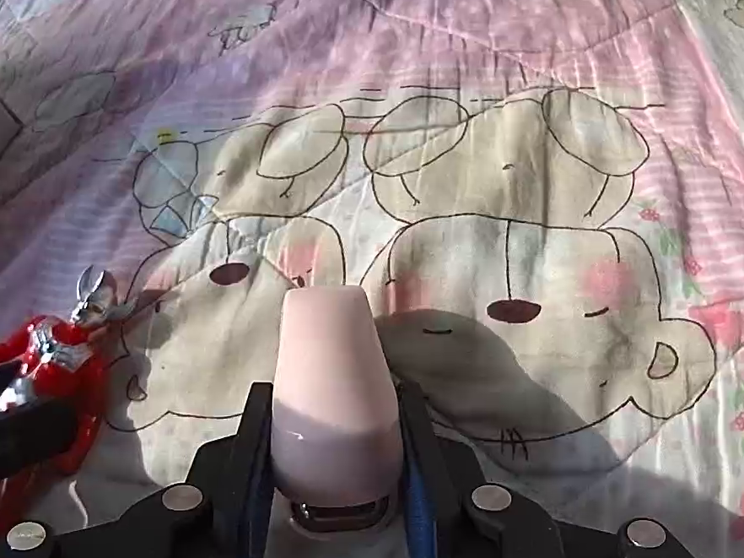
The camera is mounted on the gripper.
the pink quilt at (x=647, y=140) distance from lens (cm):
15
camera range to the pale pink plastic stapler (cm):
9
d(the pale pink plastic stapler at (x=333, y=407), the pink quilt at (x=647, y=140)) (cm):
14
